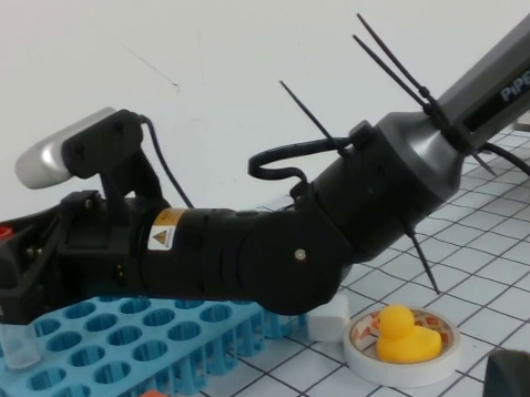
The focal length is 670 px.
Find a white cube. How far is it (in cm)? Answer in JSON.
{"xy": [327, 321], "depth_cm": 56.4}
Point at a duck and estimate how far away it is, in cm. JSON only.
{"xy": [404, 342], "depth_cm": 52.0}
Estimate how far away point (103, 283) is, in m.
0.423
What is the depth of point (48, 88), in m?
0.640
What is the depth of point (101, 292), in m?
0.429
